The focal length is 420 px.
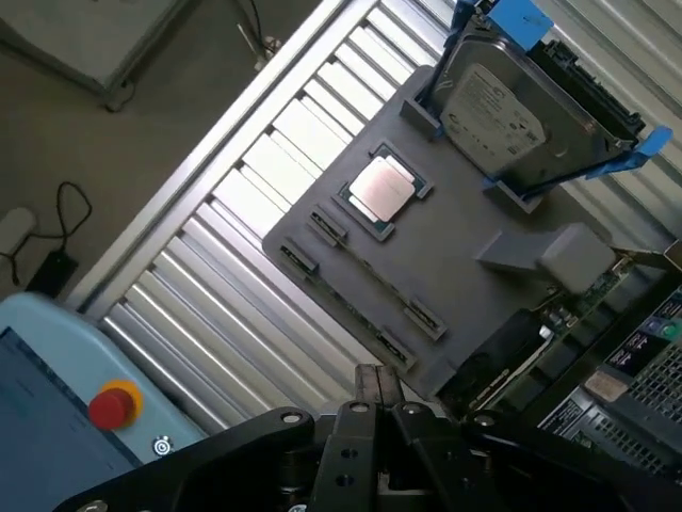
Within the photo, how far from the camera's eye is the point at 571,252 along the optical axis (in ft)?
0.689

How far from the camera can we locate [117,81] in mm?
1134

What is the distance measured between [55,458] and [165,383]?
0.328 feet

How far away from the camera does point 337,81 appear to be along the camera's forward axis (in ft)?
1.167

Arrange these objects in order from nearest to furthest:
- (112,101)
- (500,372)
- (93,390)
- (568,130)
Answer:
(568,130), (500,372), (93,390), (112,101)

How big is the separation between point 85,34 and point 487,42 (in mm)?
1155

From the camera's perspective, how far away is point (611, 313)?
350 millimetres

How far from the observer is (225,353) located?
37.0cm

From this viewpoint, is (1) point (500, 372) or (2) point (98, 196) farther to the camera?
(2) point (98, 196)

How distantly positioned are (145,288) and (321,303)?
15.9 centimetres

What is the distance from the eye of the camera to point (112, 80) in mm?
1115

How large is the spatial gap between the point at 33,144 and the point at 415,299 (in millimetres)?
1375

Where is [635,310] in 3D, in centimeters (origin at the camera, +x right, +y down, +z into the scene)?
(23.8, 4.0, 33.4)

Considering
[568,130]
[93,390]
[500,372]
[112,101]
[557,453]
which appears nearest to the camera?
[557,453]

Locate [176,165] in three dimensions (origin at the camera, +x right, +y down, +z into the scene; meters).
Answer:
(-0.472, -0.274, 1.203)

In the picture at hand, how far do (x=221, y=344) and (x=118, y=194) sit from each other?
1047 mm

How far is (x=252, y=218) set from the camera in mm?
363

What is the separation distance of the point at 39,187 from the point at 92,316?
3.703ft

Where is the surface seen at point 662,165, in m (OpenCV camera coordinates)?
(0.268, -0.079, 0.345)

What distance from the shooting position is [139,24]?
1.081 m

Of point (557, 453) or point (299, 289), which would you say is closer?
point (557, 453)

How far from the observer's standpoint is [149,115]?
1.202 meters
